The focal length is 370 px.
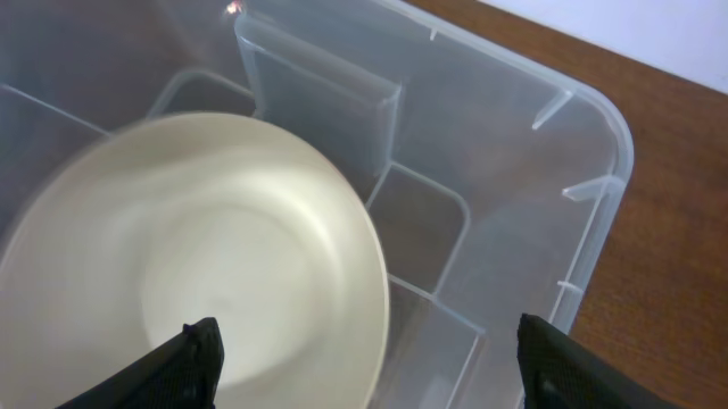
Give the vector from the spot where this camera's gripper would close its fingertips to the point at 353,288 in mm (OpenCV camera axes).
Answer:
(-4, 13, 115)

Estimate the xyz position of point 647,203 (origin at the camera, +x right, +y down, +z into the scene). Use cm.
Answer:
(21.6, 0.1, 27.5)

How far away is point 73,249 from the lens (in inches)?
8.46

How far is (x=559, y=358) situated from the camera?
7.2 cm

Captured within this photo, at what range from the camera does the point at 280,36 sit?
0.179 meters

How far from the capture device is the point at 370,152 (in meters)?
0.256

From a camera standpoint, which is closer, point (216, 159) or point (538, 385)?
point (538, 385)

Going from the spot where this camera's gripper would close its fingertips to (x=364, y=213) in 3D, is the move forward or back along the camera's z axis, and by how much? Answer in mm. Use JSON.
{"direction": "forward", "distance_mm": 108}

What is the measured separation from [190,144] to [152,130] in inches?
0.84

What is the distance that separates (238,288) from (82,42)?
9.35 inches

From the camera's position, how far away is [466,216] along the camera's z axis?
26.4 cm

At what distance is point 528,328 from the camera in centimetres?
8.6

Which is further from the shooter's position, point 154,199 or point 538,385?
point 154,199

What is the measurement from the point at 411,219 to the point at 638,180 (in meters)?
0.179

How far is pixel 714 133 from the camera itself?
0.288m

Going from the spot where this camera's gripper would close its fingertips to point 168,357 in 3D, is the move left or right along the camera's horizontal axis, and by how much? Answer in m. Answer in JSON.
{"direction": "left", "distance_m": 0.038}

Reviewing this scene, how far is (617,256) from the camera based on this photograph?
26.6cm

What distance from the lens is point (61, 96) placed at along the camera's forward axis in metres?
0.279

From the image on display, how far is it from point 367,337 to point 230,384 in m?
0.092

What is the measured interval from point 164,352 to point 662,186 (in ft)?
1.117

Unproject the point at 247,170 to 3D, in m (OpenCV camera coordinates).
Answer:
(-0.070, -0.020, 0.229)

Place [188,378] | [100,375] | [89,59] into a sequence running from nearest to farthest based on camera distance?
1. [188,378]
2. [100,375]
3. [89,59]

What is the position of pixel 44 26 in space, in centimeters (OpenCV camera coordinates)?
(-25.1, -14.0, 29.1)

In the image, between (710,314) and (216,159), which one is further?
(710,314)

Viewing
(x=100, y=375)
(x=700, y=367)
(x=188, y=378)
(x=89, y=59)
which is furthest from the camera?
(x=89, y=59)

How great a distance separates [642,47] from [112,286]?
41.5 centimetres

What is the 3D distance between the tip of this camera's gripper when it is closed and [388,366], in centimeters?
16.6
